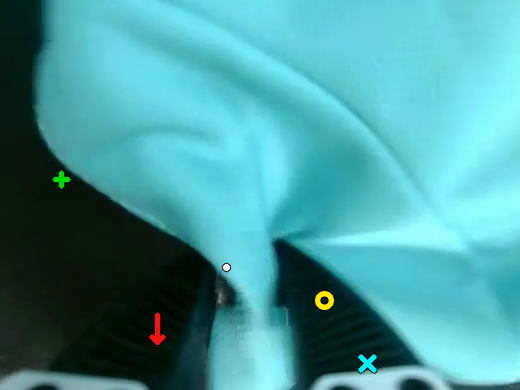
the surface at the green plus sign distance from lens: 0.115 m
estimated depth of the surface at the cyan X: 0.085 m
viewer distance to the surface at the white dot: 0.118 m
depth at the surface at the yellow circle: 0.102 m
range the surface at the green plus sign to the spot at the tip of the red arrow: 0.051 m
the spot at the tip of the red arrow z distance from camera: 0.090 m
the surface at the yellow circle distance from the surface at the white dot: 0.029 m
